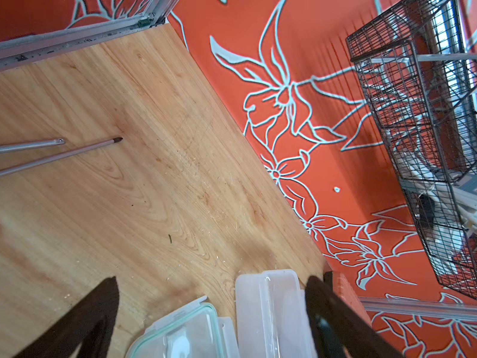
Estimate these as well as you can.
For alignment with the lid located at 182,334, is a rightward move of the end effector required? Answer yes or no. no
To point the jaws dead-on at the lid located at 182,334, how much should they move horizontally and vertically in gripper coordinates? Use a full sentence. Aligning the claw with the lid located at 182,334 in the tool frame takes 3.5 centimeters to the left and 21.3 centimeters down.
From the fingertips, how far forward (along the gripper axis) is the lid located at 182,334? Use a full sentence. The forward distance from the fingertips along the gripper's axis to the lid located at 182,334 is 8.6 centimeters.
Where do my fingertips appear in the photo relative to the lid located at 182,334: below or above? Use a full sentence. In the photo, the fingertips are above the lid located at 182,334.
